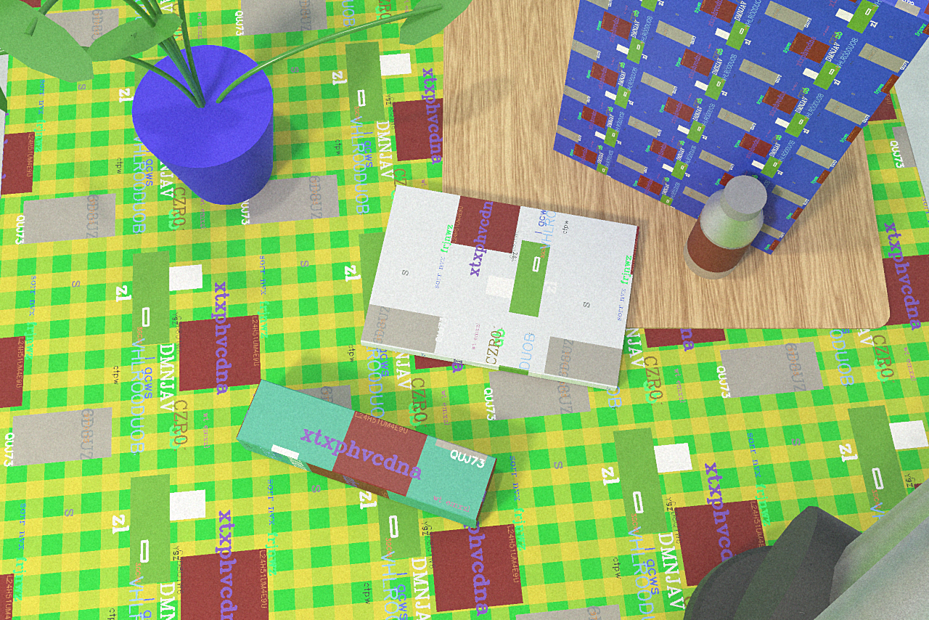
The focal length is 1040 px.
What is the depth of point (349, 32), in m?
0.738
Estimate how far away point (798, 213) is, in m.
0.762
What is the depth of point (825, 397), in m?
0.797
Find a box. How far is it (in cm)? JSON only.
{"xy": [367, 453], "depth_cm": 74.1}
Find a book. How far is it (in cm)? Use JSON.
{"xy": [503, 287], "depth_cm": 81.2}
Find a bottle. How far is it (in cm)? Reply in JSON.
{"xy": [726, 228], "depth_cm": 75.0}
